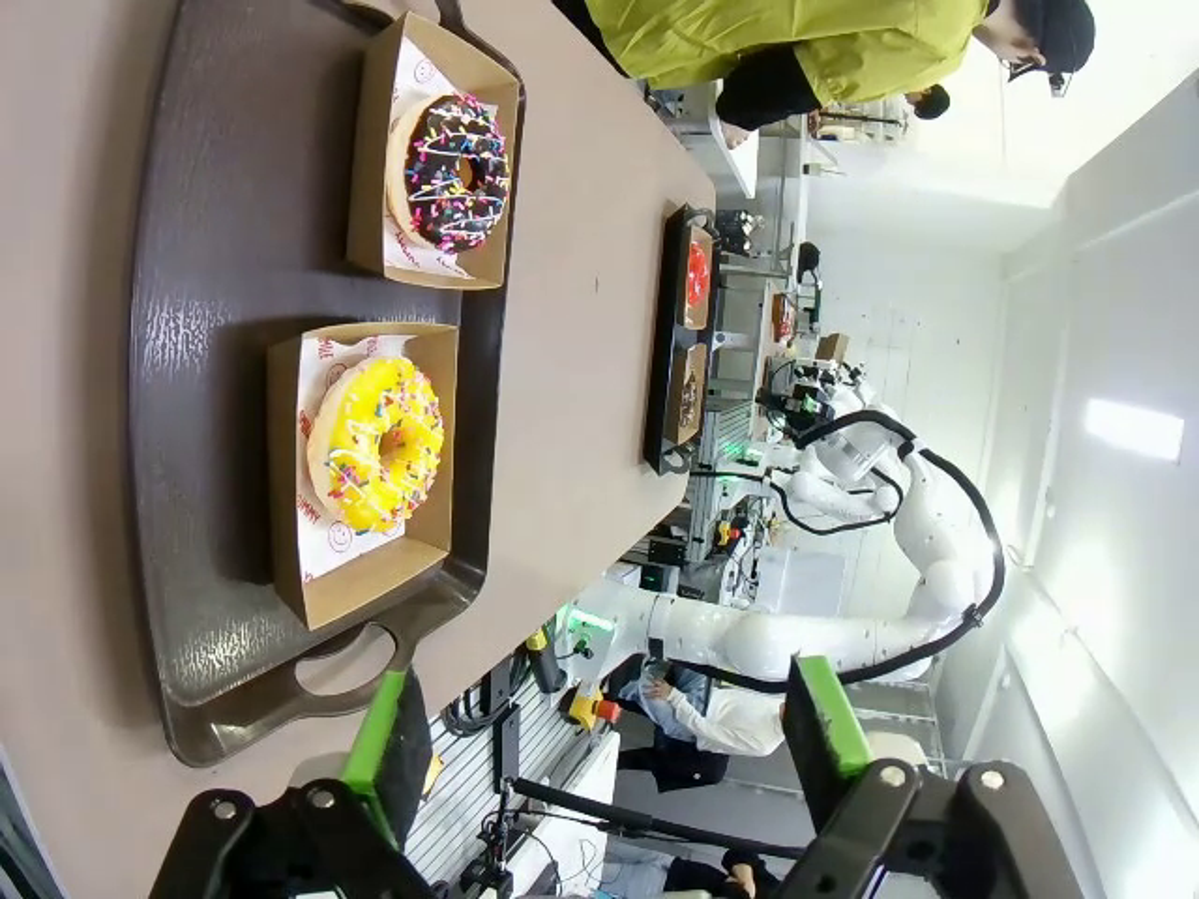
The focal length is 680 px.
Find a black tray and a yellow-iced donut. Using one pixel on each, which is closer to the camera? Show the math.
Black tray: at (238, 270), depth ~ 27.0 cm
Yellow-iced donut: at (377, 439), depth ~ 33.2 cm
Comparison: 27.0 < 33.2
Answer: black tray
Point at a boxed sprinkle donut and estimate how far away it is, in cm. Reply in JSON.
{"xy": [431, 188], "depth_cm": 33.7}
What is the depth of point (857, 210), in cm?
440.0
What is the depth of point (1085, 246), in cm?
352.9
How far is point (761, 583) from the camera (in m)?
2.812
